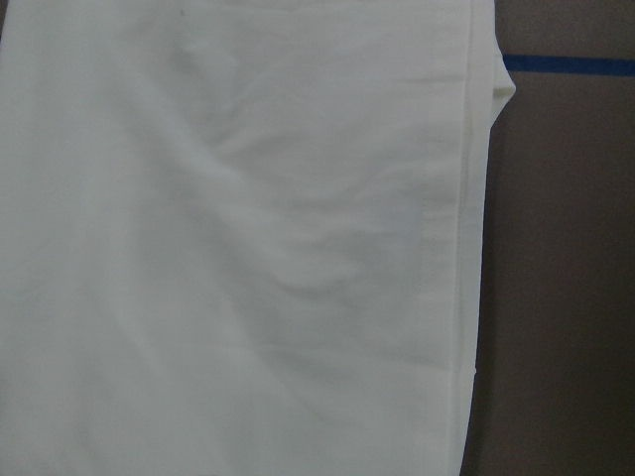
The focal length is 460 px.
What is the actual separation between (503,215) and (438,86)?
8.6 cm

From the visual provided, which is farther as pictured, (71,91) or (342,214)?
(71,91)

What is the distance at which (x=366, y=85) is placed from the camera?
28.0 cm

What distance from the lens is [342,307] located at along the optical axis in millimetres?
271

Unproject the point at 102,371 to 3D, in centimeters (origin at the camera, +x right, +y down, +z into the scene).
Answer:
(-13.5, 8.4, 28.5)

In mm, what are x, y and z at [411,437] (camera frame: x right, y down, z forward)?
(52, 114, 260)

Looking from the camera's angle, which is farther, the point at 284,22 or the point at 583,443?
the point at 284,22

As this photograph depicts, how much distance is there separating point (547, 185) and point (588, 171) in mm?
25

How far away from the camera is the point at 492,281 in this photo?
263mm

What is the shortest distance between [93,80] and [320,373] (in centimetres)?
23.9

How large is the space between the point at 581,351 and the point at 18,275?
13.64 inches

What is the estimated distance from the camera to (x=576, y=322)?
0.256 meters

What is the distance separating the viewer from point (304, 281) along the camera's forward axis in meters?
0.273

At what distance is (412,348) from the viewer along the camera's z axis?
0.867 ft

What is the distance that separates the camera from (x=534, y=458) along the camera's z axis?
25.2 centimetres

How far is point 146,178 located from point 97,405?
0.144 meters

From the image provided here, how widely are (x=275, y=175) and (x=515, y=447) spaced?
8.19 inches

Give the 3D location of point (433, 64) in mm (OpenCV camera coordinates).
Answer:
(69, -103, 276)

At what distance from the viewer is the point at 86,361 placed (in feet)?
0.943

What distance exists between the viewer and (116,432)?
0.918ft
